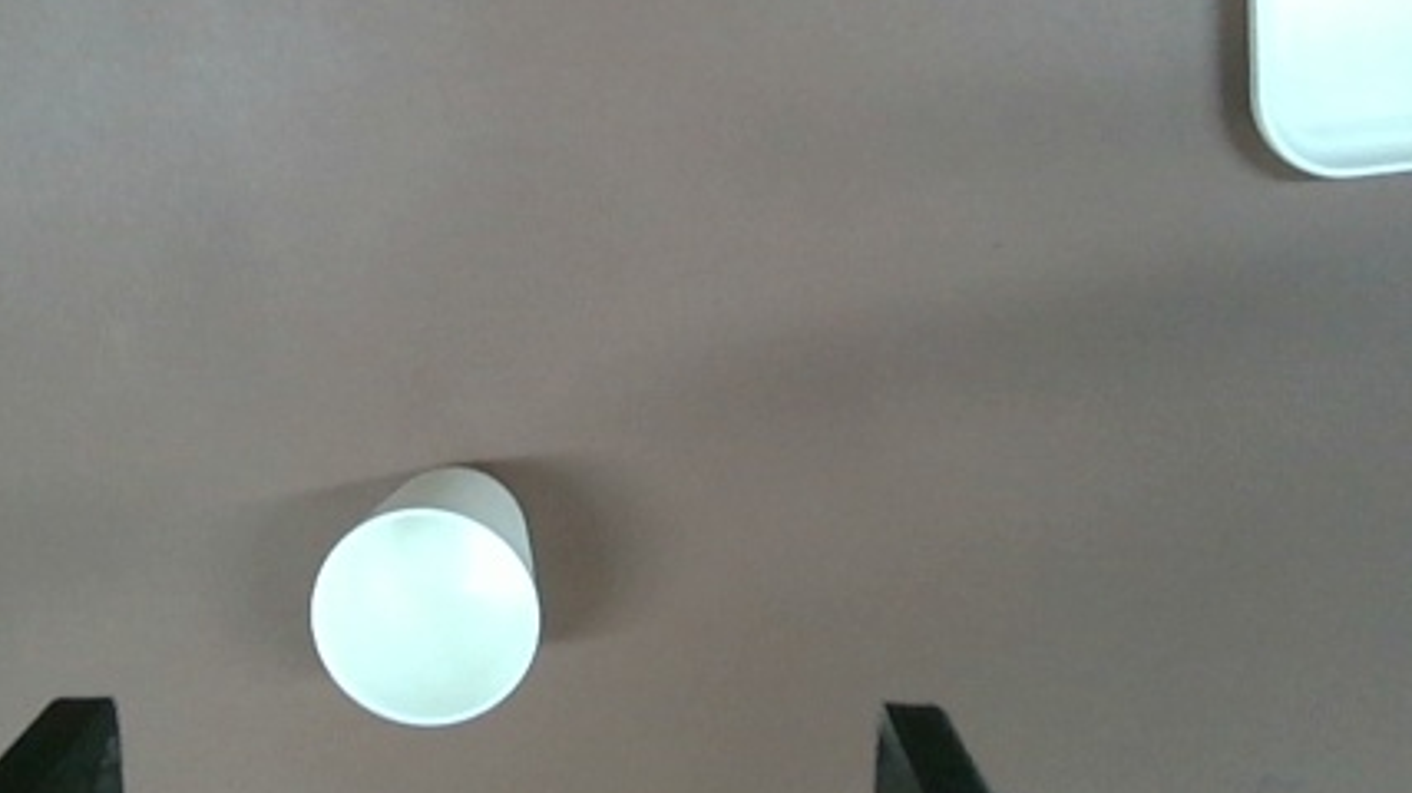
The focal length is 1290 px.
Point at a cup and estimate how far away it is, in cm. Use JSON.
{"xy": [428, 596], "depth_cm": 42.7}
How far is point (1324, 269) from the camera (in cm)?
48.8
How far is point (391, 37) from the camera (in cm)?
48.0
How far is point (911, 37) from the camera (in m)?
0.477
